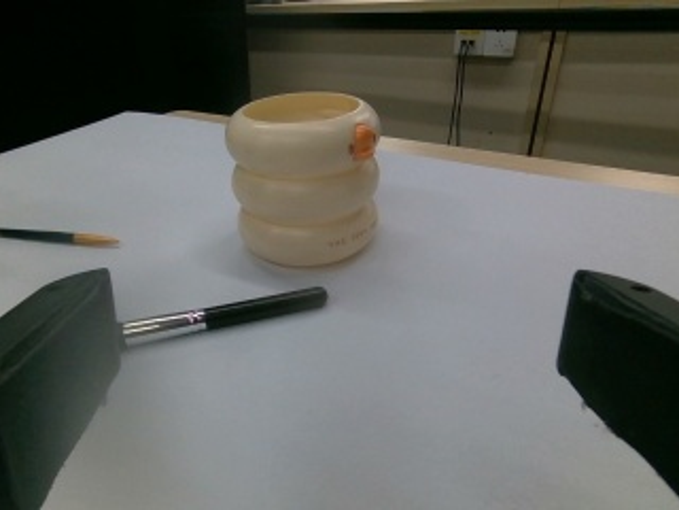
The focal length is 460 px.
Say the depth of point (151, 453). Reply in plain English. Approximately 7.8in.
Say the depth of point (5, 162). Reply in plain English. Approximately 20.4in.
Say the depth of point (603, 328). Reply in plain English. Approximately 3.2in.
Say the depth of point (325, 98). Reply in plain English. Approximately 13.3in.
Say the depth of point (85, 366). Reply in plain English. Approximately 2.9in.
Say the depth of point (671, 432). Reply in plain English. Approximately 2.8in.
